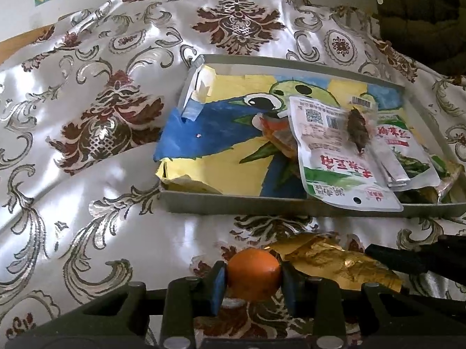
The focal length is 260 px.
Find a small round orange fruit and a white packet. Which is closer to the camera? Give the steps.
Small round orange fruit: at (253, 272), depth ≈ 13.6 cm
White packet: at (339, 176), depth ≈ 22.0 cm
Depths: 13.6 < 22.0
Closer: small round orange fruit
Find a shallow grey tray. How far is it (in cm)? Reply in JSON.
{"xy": [174, 201], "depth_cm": 21.6}
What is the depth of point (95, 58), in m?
0.306
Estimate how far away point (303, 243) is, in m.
0.194
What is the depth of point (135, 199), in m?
0.227
